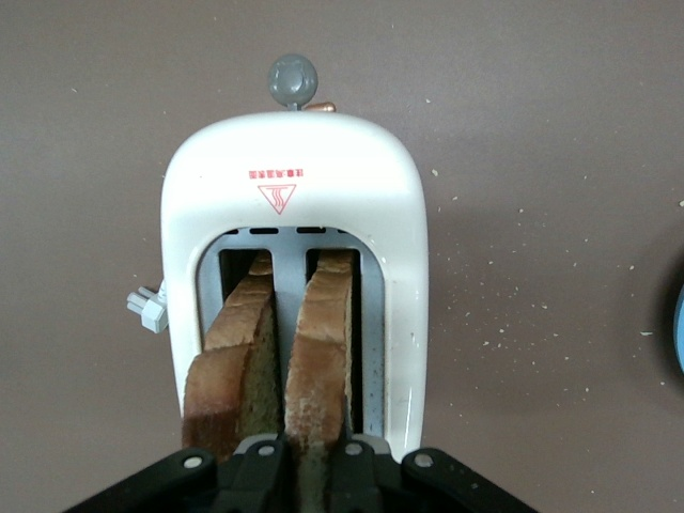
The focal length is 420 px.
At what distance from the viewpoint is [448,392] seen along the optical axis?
0.374 meters

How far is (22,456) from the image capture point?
1.388 feet

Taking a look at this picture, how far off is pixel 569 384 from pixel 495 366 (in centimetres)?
6.7

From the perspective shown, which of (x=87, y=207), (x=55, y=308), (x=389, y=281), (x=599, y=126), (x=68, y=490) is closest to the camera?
(x=389, y=281)

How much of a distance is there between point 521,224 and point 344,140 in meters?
0.213

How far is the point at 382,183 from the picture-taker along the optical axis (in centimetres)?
17.9

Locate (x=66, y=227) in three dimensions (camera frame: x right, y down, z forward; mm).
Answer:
(-246, -30, 362)

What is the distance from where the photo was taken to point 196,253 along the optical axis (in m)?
0.190

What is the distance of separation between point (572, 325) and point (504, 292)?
0.066m

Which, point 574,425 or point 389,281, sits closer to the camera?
point 389,281

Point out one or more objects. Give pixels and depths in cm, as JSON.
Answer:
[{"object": "bread slice", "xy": [321, 341], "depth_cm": 15.1}, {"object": "white toaster", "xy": [298, 203], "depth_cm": 18.1}]

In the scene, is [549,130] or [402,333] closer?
[402,333]

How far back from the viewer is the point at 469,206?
0.335 metres

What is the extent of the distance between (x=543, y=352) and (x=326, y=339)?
0.277 m

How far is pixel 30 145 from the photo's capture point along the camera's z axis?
34.7cm

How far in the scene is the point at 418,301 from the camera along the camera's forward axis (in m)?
0.191

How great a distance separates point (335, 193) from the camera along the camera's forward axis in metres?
0.179

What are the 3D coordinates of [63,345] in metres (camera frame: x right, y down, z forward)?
(-0.268, 0.080, 0.390)
